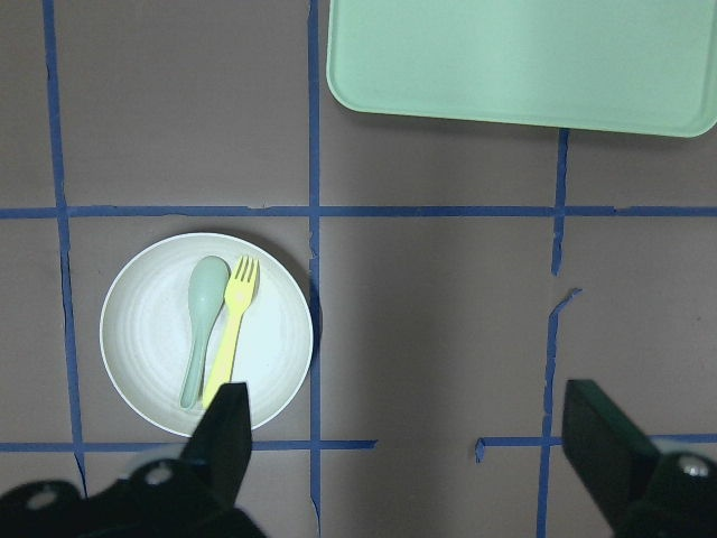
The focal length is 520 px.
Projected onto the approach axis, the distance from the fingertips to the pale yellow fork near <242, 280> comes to 32.3 cm.
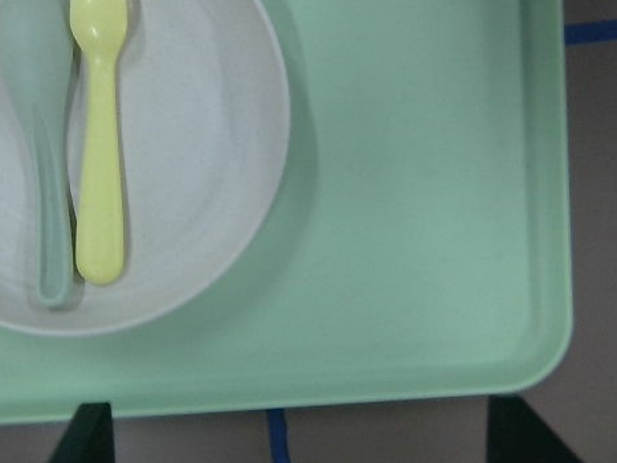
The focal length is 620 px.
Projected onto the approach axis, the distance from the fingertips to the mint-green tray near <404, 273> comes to 14.0 cm.
